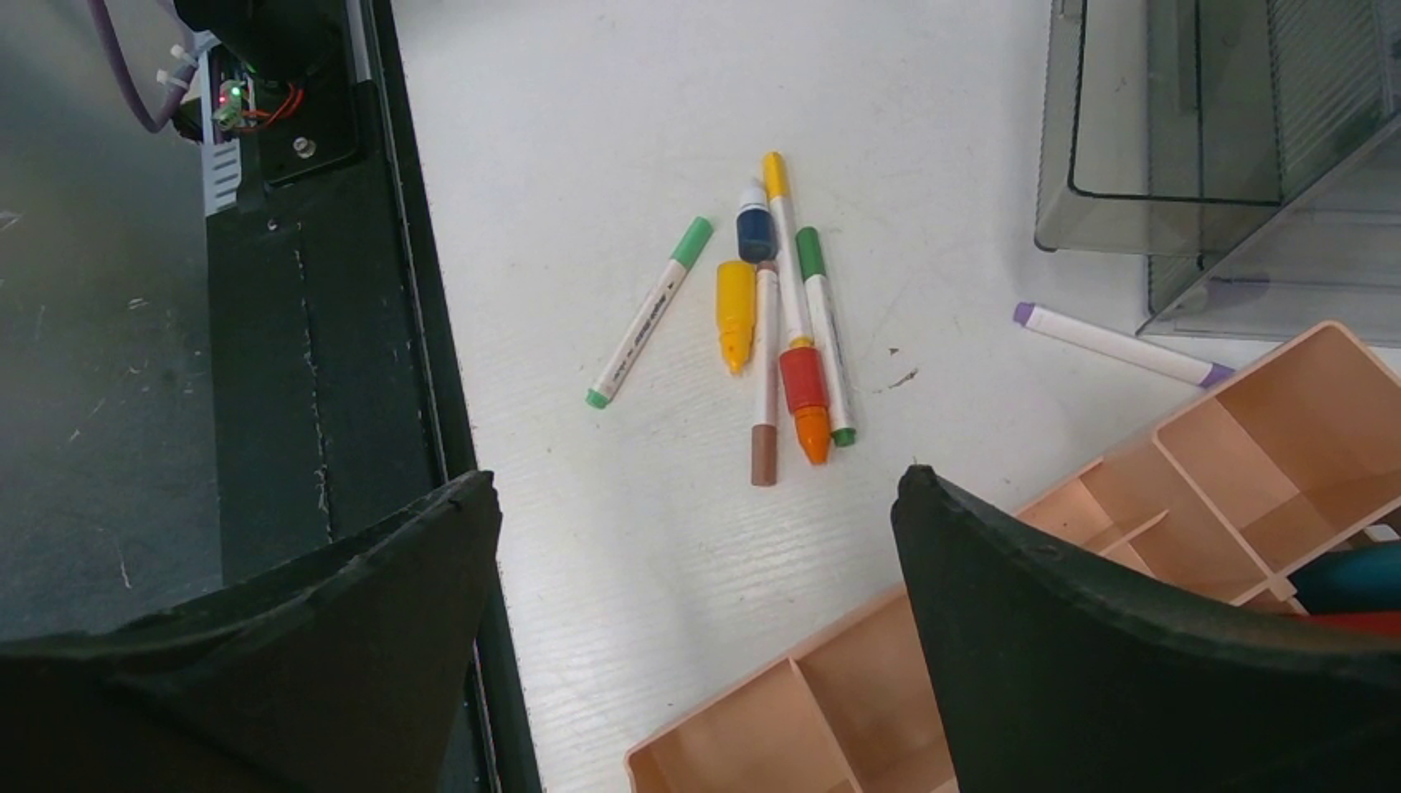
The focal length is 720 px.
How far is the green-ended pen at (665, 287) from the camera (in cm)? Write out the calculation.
Physical span ≈ 12.3 cm
Edge pixels: (594, 405), (706, 220)
Apparent span = √((706 - 594)² + (405 - 220)²) = 216 px
Distance = focal length × physical span / apparent span = 720 × 12.3 / 216 = 41.0 cm
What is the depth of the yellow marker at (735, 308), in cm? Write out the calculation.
Physical span ≈ 6.1 cm
Edge pixels: (733, 374), (737, 261)
Apparent span = √((737 - 733)² + (374 - 261)²) = 113 px
Distance = focal length × physical span / apparent span = 720 × 6.1 / 113 = 38.9 cm
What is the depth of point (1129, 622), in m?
0.07
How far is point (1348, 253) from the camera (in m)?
0.27
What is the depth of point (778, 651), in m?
0.34
